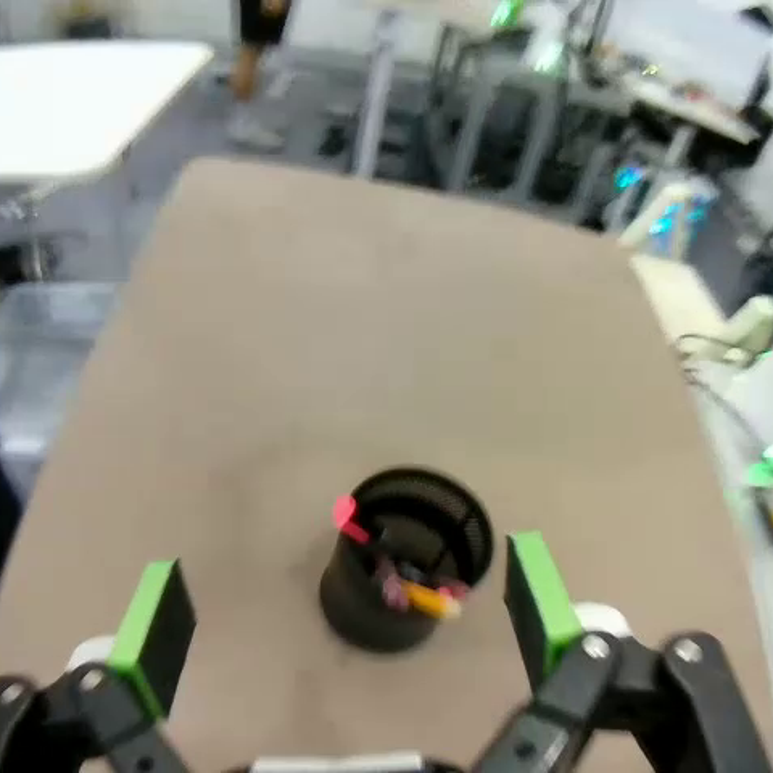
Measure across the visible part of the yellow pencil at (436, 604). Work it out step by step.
Physical span ≈ 2.8 cm
Edges: (404, 591), (460, 614)
Span in the image = sqrt((460 - 404)^2 + (614 - 591)^2) = 61 px
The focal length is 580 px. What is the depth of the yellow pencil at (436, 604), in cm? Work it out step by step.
Depth = focal length * physical span / span in the image = 580 * 2.8 / 61 = 26.6 cm
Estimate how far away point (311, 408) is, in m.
0.467
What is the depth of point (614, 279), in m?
0.676
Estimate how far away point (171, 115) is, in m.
2.836
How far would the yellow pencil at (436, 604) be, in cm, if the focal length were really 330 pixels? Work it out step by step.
Depth = focal length * physical span / span in the image = 330 * 2.8 / 61 = 15.1 cm
